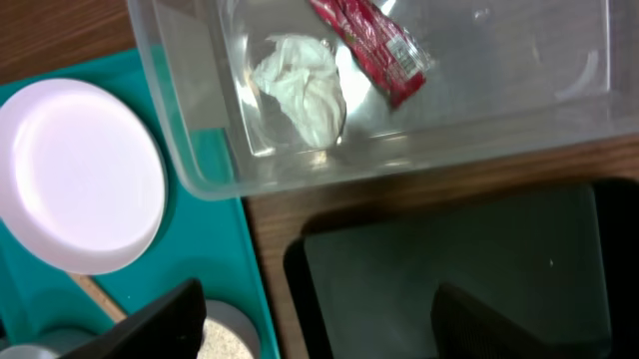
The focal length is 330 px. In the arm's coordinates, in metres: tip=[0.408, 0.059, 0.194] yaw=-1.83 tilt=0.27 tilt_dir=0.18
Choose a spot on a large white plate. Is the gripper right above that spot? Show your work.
Large white plate: at (83, 179)
Spot straight below the gripper: (343, 177)
Gap right in the image ≈ -0.256 m
Gap up in the image ≈ -0.008 m
Image right, in the arm's axes = (cos(yaw), sin(yaw)) = (cos(-1.83), sin(-1.83)) = (-0.256, -0.967)
Image up, in the arm's axes = (-sin(yaw), cos(yaw)) = (0.967, -0.256)
Move = gap right × image right + gap up × image up = -0.256 × (-0.256, -0.967) + (-0.008) × (0.967, -0.256) = (0.058, 0.250) m
Goal = tip + move = (0.408, 0.059) + (0.058, 0.250) = (0.466, 0.309) m
Length of the move = √(0.058² + 0.250²) = 0.257 m
Lined up (within 0.02 m)? 0.257 ≥ 0.02, so no
